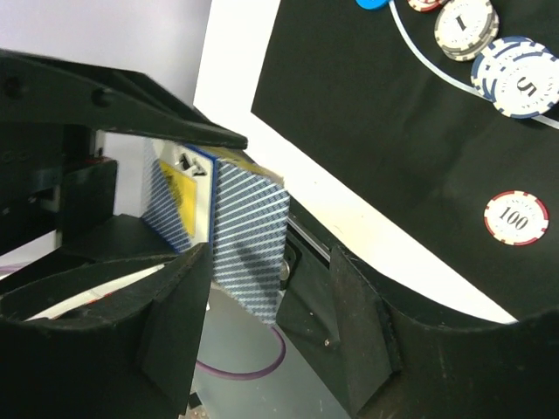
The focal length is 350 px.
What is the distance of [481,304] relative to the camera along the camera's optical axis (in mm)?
273

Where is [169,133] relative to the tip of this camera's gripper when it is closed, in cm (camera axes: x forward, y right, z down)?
(2.0, -5.0, -5.6)

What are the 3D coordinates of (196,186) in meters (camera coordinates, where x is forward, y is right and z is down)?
(0.171, -0.040, -0.011)

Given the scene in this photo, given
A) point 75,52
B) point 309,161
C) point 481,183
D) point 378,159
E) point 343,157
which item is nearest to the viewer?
point 481,183

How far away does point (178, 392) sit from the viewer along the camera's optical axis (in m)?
0.101

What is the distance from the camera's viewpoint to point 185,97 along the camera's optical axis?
642 mm

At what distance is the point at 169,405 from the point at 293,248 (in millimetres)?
353

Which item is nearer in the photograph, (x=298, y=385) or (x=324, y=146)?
(x=324, y=146)

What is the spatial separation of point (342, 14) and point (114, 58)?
379 mm

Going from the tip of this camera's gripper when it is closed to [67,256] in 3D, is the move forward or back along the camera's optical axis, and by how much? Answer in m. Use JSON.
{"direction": "forward", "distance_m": 0.024}

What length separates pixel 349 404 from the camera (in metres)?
0.394

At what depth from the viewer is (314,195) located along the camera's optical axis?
404mm

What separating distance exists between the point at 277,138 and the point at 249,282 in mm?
317

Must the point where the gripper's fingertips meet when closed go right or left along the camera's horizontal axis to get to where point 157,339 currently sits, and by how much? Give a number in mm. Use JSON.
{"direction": "left", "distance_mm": 26}

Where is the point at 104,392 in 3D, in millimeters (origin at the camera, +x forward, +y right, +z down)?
(61, -31, 33)

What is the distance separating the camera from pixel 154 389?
8.0 centimetres

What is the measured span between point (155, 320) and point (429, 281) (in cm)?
28.1

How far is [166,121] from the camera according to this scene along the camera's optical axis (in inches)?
6.56

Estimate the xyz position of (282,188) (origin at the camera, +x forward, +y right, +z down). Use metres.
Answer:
(0.131, 0.002, -0.007)

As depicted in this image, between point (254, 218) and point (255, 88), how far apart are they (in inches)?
14.28

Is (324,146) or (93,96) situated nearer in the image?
(93,96)

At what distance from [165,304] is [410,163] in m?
0.272

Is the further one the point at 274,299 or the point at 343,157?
the point at 343,157

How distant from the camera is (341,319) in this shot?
0.124 meters

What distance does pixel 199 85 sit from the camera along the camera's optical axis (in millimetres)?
584

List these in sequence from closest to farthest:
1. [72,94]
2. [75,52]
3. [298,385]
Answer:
[72,94] → [298,385] → [75,52]

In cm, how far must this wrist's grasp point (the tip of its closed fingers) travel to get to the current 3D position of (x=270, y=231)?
1.4
